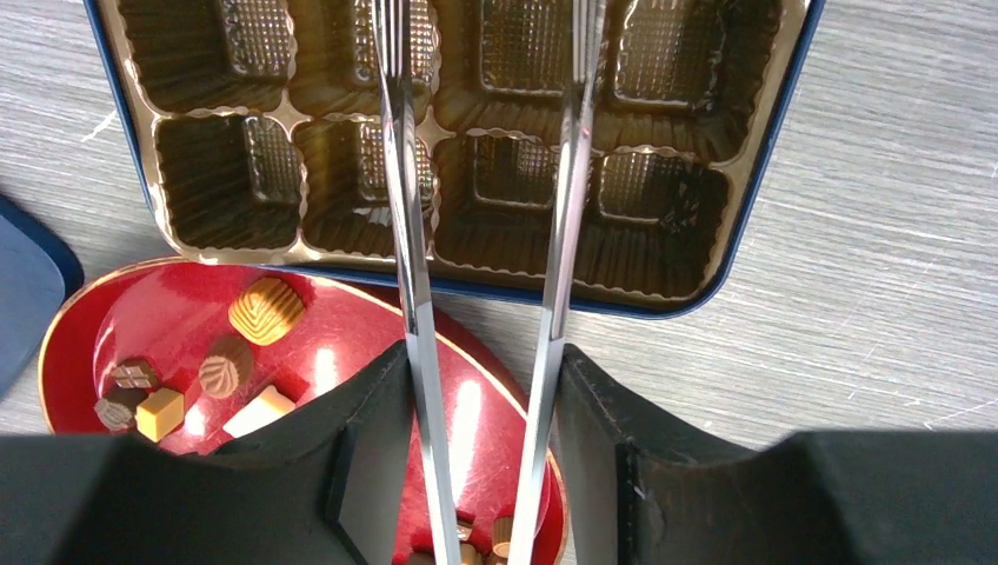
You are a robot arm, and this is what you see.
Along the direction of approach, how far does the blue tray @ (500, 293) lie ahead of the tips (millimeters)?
21 millimeters
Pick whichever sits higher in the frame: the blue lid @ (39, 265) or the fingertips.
The blue lid @ (39, 265)
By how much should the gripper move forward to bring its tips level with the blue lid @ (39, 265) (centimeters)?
9.6 centimeters
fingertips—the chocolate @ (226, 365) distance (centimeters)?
17.1 centimeters
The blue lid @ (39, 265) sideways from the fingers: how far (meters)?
Left by 0.232 meters
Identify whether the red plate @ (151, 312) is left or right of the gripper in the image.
Left
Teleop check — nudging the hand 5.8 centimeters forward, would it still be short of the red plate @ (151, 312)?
Yep
